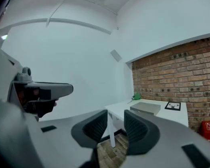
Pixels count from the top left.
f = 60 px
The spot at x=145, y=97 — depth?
812 millimeters.
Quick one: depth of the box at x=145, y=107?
447 millimeters.
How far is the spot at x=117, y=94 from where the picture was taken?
1061 millimeters.
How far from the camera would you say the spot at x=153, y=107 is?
406 millimeters.
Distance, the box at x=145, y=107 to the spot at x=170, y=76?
530 millimeters.
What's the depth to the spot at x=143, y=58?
812 millimeters.
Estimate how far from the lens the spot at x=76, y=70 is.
812 millimeters.
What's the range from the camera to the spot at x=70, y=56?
781 millimeters.
